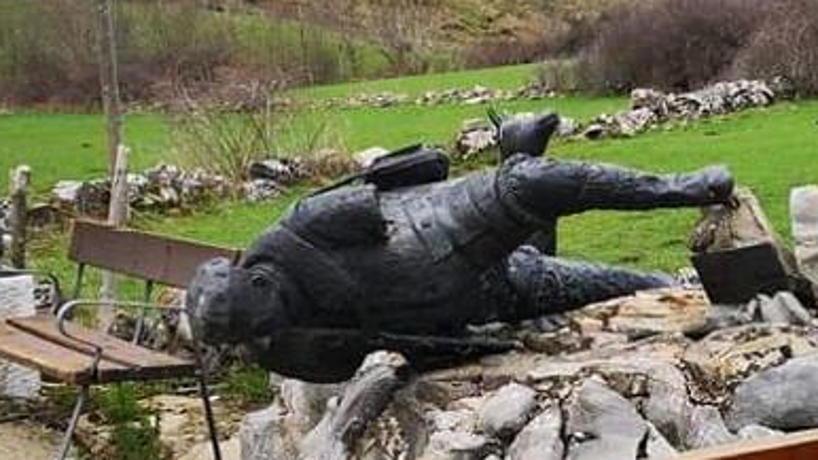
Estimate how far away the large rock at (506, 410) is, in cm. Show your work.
Opposite edges: (477, 409), (535, 409)
Actual size ~ 17.2 cm
Size in the image = 535 - 477 = 58 px
Focal length ~ 1610 px
Depth = focal length * actual size / size in the image = 1610 * 17.2 / 58 = 477.4 cm
